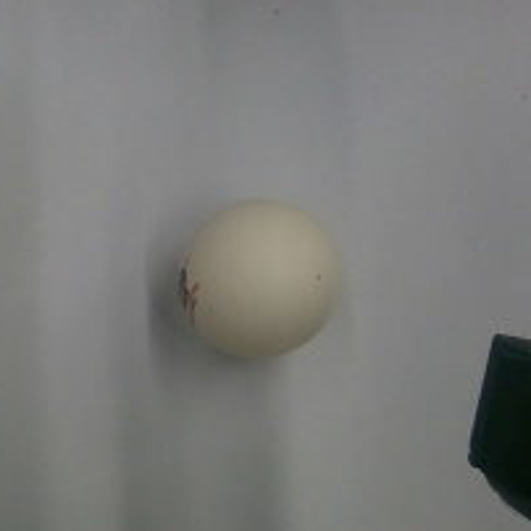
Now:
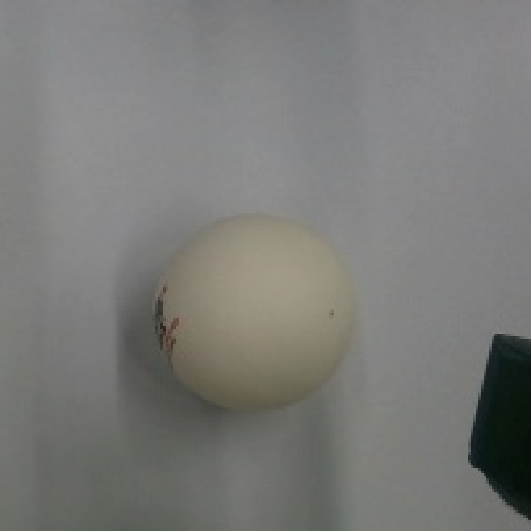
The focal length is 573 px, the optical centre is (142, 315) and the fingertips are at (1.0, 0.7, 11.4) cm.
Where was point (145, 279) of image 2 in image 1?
[169, 255]
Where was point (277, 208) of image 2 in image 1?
[279, 195]
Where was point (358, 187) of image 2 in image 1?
[348, 177]
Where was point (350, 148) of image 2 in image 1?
[341, 142]
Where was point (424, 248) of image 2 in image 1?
[407, 229]
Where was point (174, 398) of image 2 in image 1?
[196, 352]
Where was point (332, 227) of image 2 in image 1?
[326, 211]
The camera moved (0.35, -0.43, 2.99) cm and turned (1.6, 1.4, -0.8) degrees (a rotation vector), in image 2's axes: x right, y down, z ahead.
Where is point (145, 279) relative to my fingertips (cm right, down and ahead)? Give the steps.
Match in image 1: (169, 255)
Lens distortion: small, but the point shifts too little to triangulate reliably
Depth by eye ≈ 14.3 cm
Right of the camera = (x − centre x) × depth / focal length = (145 − 142) × 14.3 / 573 = 0.1 cm
Down from the camera = (y − centre y) × depth / focal length = (279 − 315) × 14.3 / 573 = -0.9 cm
From the fingertips = (right, down, depth) − fingertips = (0.1, -0.9, 14.3) − (1.0, 0.7, 11.4) = (-0.9, -1.6, 2.9) cm
Between the fingers? no
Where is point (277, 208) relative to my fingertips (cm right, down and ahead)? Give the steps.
Match in image 1: (279, 195)
Lens distortion: small
Corrected for the turn = (279, 195) rotated by (-1.6, -1.4, 0.8) degrees = (265, 214)
Parallax in x = 265 − 277 = -12 px
Pixels from centre = 265 − 142 = 123 px
Depth = (focal length × move right − pixels from centre × move ahead) / parallax = (573 × 0.35 − 123 × 2.99) / (-12) = (200.55 − 367.77) / (-12) = -167.22 / (-12) = 13.9 cm
Right of the camera = (x − centre x) × depth / focal length = (277 − 142) × 13.9 / 573 = 3.3 cm
Down from the camera = (y − centre y) × depth / focal length = (208 − 315) × 13.9 / 573 = -2.6 cm
From the fingertips = (right, down, depth) − fingertips = (3.3, -2.6, 13.9) − (1.0, 0.7, 11.4) = (2.3, -3.3, 2.5) cm
Between the fingers? no
